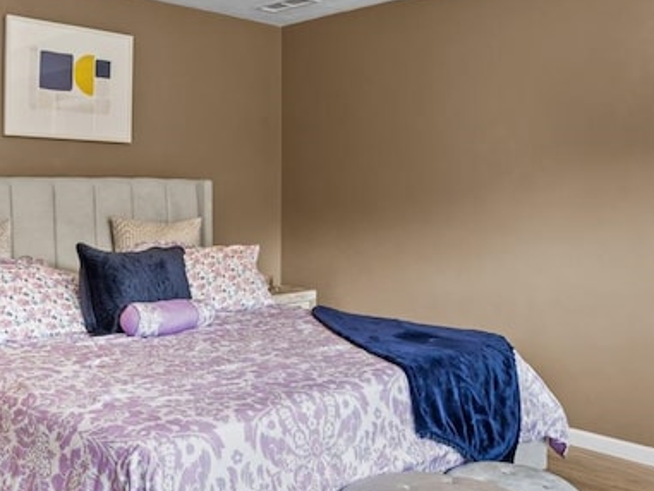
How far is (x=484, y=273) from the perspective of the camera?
14.8 ft

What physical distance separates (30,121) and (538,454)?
2.97 m

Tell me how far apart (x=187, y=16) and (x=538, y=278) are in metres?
2.63

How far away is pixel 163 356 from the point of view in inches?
114

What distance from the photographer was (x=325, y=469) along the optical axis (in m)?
2.39

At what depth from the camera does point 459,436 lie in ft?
9.35

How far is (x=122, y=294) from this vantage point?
11.0ft

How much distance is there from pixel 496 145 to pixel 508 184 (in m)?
0.23

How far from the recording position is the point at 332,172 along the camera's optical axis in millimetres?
5245

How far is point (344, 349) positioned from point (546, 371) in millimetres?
1661

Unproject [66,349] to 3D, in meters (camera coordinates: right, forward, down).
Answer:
(-0.99, 2.93, 0.40)

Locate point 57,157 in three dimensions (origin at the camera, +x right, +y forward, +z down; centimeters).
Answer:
(-151, 427, -49)

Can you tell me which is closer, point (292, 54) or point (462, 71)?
point (462, 71)

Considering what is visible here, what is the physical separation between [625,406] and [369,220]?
5.91 feet

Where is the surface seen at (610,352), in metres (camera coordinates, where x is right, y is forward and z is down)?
(1.38, 4.09, 0.52)

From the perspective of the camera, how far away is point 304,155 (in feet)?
17.7

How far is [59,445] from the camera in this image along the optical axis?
211cm

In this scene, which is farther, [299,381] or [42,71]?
[42,71]

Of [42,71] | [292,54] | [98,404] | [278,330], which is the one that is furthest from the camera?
[292,54]

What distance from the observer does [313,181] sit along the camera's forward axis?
536 centimetres

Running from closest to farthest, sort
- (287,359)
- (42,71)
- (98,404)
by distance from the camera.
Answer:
(98,404), (287,359), (42,71)

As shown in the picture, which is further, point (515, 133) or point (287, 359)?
point (515, 133)

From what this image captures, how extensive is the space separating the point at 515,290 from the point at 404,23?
1.72m
